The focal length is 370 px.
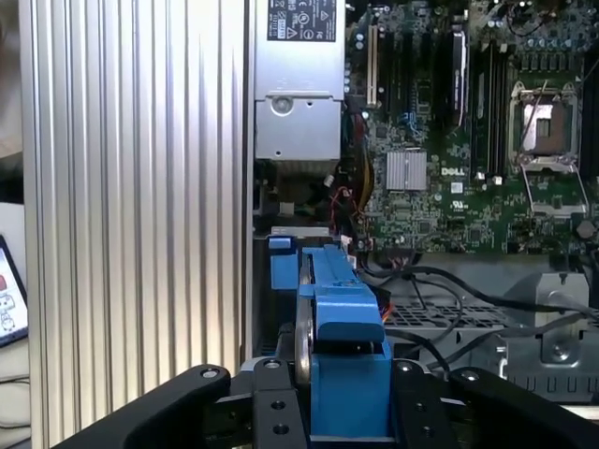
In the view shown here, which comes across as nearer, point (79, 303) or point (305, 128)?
point (305, 128)

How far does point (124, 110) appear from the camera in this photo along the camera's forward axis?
17.21 inches

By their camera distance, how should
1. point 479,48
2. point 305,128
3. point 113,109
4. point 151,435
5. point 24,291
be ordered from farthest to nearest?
point 24,291 > point 113,109 > point 479,48 > point 305,128 > point 151,435

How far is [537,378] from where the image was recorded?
1.134 feet

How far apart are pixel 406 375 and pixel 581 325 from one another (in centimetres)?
33.4

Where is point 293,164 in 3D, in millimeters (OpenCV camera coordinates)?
(-4, -52, 295)

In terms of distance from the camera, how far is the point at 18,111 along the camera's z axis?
1.698ft

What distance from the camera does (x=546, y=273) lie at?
340 millimetres

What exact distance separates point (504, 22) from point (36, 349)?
2.193 feet

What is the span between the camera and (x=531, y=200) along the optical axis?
42.1cm

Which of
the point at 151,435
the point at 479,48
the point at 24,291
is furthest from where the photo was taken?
the point at 24,291

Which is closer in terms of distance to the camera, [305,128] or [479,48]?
[305,128]

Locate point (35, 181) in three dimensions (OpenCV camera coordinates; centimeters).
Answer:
(-32.0, -5.8, 44.5)

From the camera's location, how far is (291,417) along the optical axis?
0.08 metres

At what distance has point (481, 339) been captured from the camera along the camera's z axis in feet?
1.05

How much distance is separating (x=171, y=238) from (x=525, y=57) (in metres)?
0.46

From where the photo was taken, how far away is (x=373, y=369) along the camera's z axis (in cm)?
10.6

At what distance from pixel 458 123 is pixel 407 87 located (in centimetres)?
8.8

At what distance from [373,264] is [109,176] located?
1.087 feet

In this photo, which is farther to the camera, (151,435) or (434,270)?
(434,270)

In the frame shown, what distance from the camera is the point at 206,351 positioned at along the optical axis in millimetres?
446

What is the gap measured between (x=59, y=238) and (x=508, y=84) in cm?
55.4

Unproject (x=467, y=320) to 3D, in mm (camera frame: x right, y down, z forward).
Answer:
(170, 92, 371)
